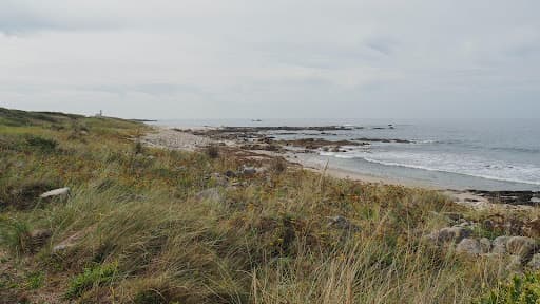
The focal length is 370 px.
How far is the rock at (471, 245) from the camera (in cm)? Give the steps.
Opposite edges: (456, 245), (482, 247)
True span ≈ 35.5 cm
Apparent span = √((482 - 456)² + (247 - 245)²) = 26 px
Depth = focal length · true span / apparent span = 370 · 35.5 / 26 = 505.2 cm
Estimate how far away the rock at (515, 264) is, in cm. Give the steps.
Opposite edges: (515, 255), (515, 272)
True span ≈ 16.7 cm
Apparent span = 272 - 255 = 17 px
Depth = focal length · true span / apparent span = 370 · 16.7 / 17 = 363.5 cm
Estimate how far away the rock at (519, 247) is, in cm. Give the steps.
Opposite edges: (506, 243), (535, 245)
True span ≈ 39.1 cm
Apparent span = √((535 - 506)² + (245 - 243)²) = 29 px
Depth = focal length · true span / apparent span = 370 · 39.1 / 29 = 498.9 cm
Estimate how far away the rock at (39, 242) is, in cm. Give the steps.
Opposite edges: (29, 250), (51, 231)
True span ≈ 29.0 cm
Apparent span = √((51 - 29)² + (250 - 231)²) = 29 px
Depth = focal length · true span / apparent span = 370 · 29.0 / 29 = 370.0 cm
